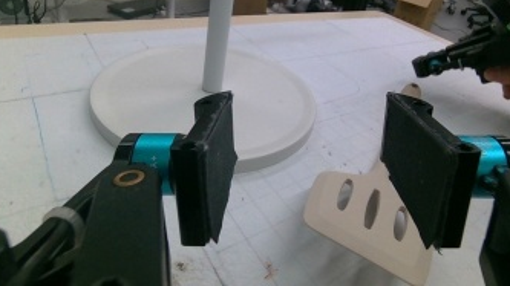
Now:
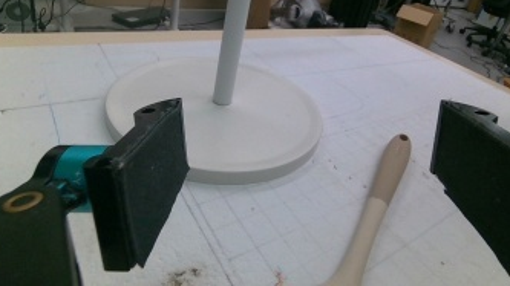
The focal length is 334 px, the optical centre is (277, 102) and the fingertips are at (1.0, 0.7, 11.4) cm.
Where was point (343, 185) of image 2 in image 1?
[338, 172]
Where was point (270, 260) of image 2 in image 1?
[260, 252]
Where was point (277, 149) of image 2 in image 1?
[269, 136]
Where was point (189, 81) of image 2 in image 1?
[177, 69]
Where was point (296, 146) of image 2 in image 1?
[288, 132]
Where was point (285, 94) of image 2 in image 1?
[278, 79]
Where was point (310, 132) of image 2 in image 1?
[303, 118]
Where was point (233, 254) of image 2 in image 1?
[221, 246]
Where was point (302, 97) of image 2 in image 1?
[296, 82]
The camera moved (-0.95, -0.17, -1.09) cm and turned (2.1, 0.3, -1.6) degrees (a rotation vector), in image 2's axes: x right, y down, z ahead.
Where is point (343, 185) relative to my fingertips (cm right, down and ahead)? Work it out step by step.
Same point in image 1: (338, 172)
Lens distortion: small
With the camera's turn undone = (338, 172) rotated by (-2.1, -0.3, 1.6) degrees = (335, 186)
Disparity in x = 335 - 343 = -8 px, too small to triangulate
Depth ≈ 28.1 cm
Right of the camera = (x - centre x) · depth / focal length = (343 - 277) · 28.1 / 334 = 5.6 cm
Down from the camera = (y - centre y) · depth / focal length = (185 - 102) · 28.1 / 334 = 7.0 cm
From the fingertips = (right, down, depth) - fingertips = (5.6, 7.0, 28.1) - (1.0, 0.7, 11.4) = (4.6, 6.3, 16.7) cm
Would the fingertips close on that exact spot? no
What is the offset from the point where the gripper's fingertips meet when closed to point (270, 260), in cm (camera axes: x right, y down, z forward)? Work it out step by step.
Same point in image 1: (260, 252)
Lens distortion: small
With the camera's turn undone = (260, 252) rotated by (-2.1, -0.3, 1.6) degrees = (254, 266)
Disparity in x = 254 - 270 = -16 px
Pixels from centre = 254 - 277 = -23 px
Depth = (focal length · move right - pixels from centre · move ahead) / disparity = (334 · (-0.95) - (-23) · (-1.09)) / (-16) = (-317.3 - 25.07) / (-16) = -342.37 / (-16) = 21.4 cm
Right of the camera = (x - centre x) · depth / focal length = (270 - 277) · 21.4 / 334 = -0.4 cm
Down from the camera = (y - centre y) · depth / focal length = (260 - 102) · 21.4 / 334 = 10.1 cm
From the fingertips = (right, down, depth) - fingertips = (-0.4, 10.1, 21.4) - (1.0, 0.7, 11.4) = (-1.4, 9.4, 10.0) cm
Would the fingertips close on that exact spot? no
